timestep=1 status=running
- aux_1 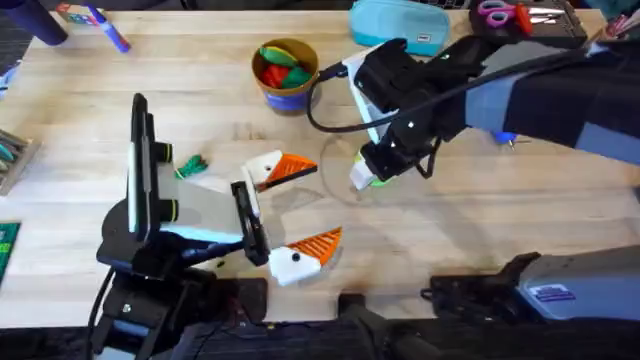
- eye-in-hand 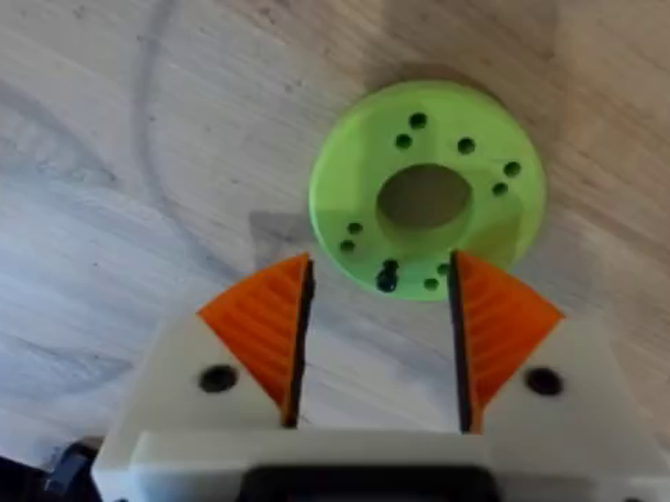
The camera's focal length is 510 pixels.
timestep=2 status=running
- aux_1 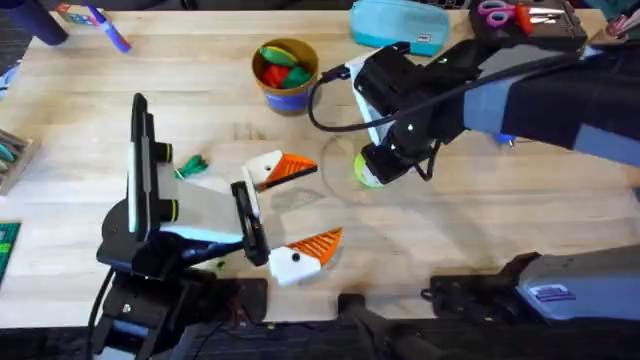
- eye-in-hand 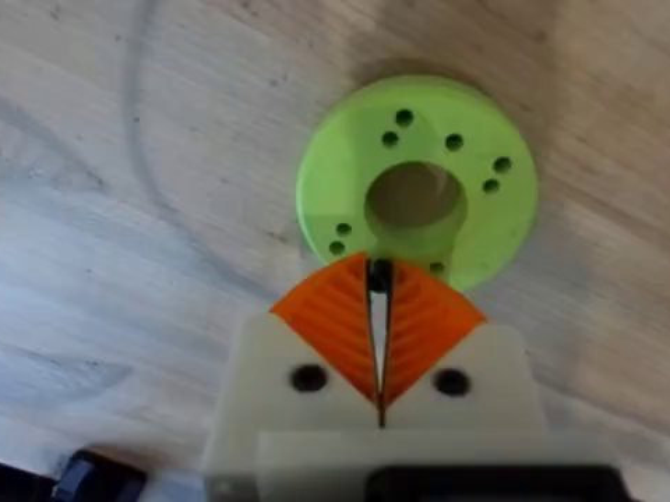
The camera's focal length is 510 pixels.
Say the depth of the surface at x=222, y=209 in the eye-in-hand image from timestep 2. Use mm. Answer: 215
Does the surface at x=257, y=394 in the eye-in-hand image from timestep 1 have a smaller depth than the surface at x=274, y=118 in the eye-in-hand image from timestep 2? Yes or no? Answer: yes
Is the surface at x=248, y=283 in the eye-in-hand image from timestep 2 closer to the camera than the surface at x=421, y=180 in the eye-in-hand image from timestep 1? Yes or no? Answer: no
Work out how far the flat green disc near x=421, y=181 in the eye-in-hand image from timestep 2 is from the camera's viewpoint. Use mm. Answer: 200
